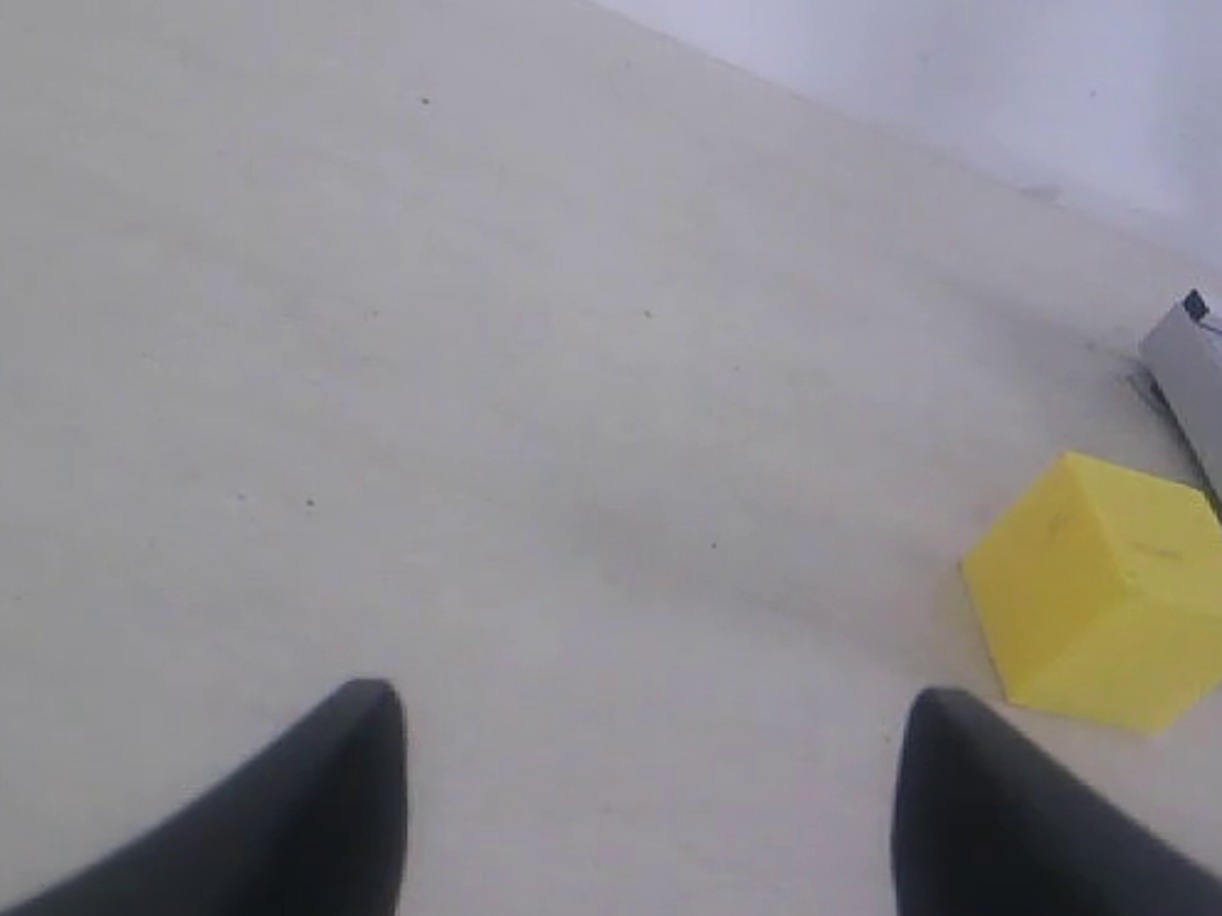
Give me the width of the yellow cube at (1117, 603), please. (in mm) My estimate is 89 mm.
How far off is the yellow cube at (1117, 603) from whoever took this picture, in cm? That's 35.3 cm.
